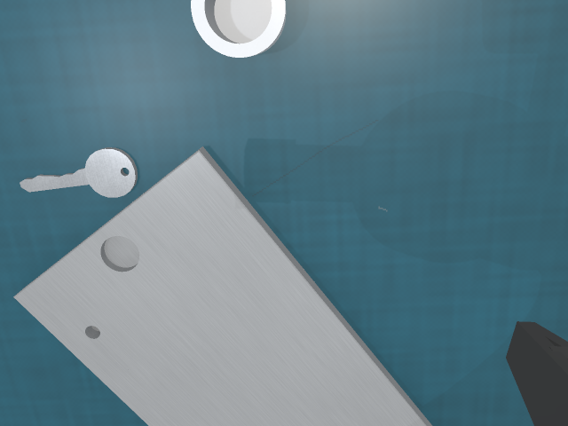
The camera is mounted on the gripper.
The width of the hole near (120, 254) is 0.7 in.
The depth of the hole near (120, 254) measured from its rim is 0.2 in.
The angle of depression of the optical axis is 71°.
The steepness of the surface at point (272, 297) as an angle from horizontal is 0°.
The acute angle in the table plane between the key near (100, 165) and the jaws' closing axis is 18°.
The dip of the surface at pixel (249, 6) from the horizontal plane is 0°.
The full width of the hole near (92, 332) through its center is 0.3 in.
